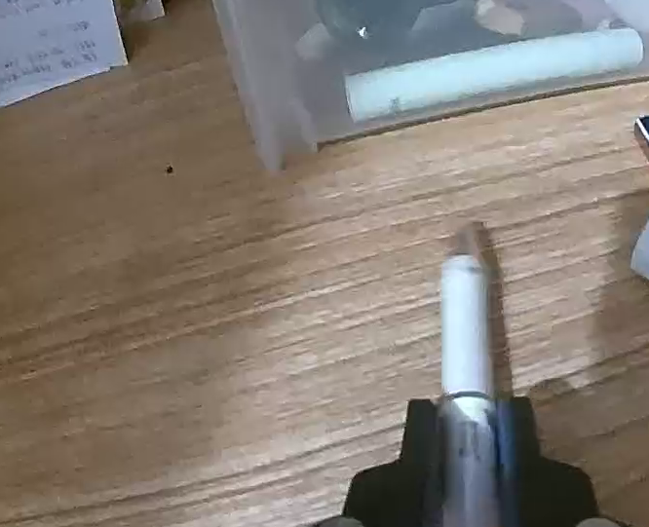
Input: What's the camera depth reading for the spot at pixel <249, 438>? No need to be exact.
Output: 14cm
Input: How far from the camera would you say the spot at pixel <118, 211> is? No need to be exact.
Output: 20cm
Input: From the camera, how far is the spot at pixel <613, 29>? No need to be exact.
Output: 18cm
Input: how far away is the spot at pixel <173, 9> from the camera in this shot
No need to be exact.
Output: 30cm
